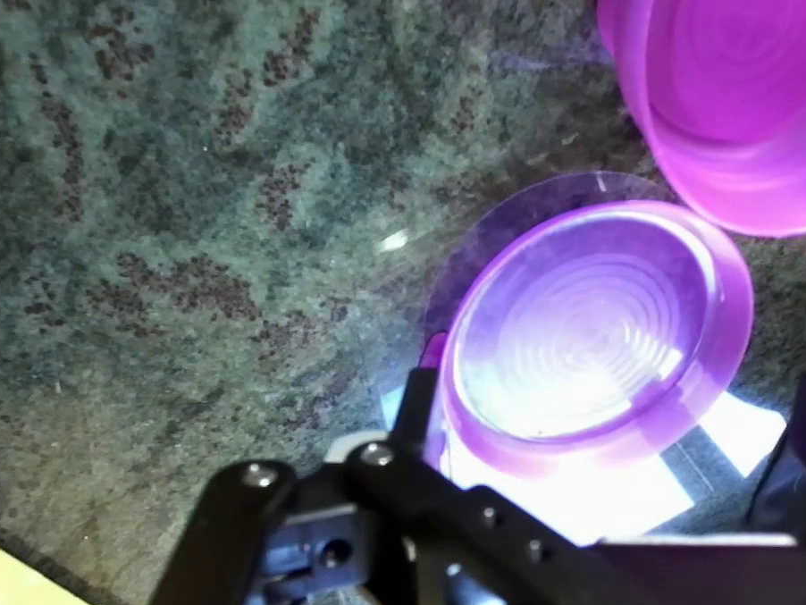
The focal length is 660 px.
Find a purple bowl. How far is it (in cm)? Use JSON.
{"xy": [600, 336], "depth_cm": 37.7}
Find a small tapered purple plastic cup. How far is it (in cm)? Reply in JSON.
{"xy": [802, 99], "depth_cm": 23.3}
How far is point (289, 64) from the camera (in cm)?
26.2
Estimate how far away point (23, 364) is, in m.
0.296
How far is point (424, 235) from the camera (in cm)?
31.7
